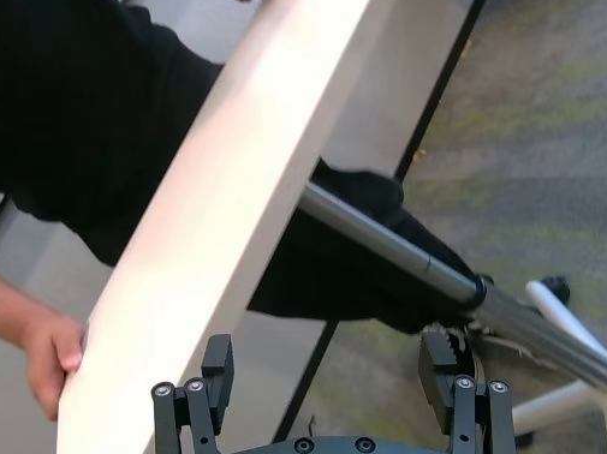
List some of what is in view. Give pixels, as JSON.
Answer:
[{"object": "table", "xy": [267, 139]}]

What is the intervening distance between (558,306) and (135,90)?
904 millimetres

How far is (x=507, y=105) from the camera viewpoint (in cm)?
157.5

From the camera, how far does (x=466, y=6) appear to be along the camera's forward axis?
6.388ft

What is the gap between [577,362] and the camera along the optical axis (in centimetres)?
72.8

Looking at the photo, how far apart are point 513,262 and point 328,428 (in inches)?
30.48

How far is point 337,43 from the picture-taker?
280mm

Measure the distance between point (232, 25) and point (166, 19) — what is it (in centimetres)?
19.6

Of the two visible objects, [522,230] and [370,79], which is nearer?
[522,230]

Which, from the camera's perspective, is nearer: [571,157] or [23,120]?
[23,120]

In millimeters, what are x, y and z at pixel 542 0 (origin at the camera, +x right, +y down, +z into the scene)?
(875, -829, 1710)

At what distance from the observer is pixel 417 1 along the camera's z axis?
182.6cm

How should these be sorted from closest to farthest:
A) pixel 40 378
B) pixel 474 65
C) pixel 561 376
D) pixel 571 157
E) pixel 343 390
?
1. pixel 40 378
2. pixel 561 376
3. pixel 571 157
4. pixel 343 390
5. pixel 474 65

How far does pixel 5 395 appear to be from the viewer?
124.0 cm

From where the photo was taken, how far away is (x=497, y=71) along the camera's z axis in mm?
1719

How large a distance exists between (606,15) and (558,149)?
0.493m

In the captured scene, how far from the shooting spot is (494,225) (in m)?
1.341

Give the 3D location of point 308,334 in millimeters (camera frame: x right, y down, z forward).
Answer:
(17, 380, 1671)
